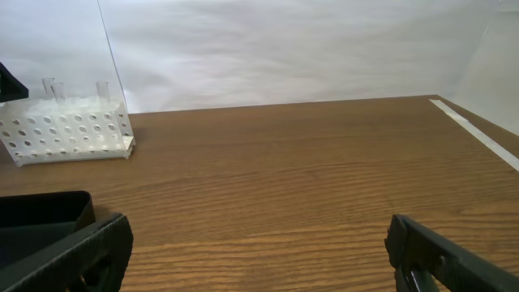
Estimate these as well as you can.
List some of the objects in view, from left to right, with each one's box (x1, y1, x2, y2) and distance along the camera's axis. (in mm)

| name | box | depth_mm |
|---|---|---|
| white perforated rack | [0, 79, 135, 166] | 416 |
| black plastic bin | [0, 191, 95, 269] | 325 |

